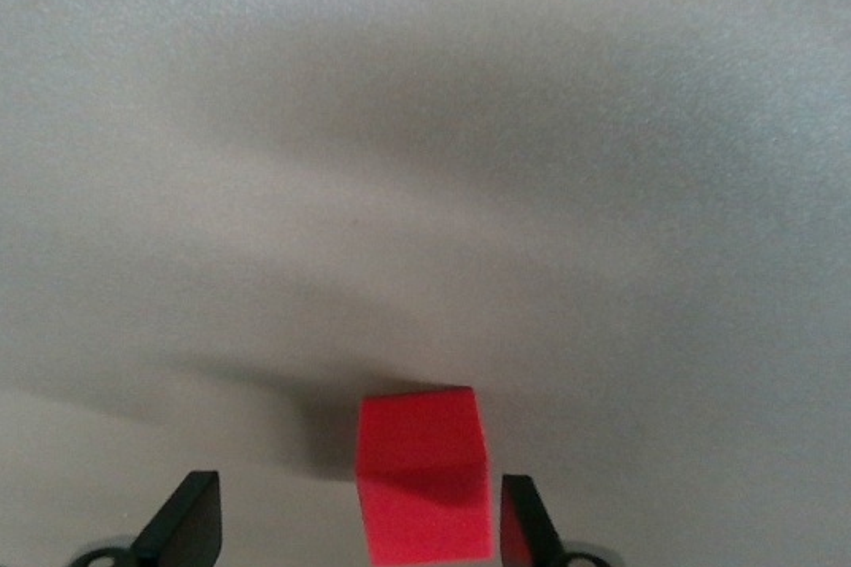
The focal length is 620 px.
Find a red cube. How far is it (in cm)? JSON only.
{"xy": [426, 477], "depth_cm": 15.1}
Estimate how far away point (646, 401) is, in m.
0.173
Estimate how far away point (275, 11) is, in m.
0.134
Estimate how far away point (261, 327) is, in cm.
16.6
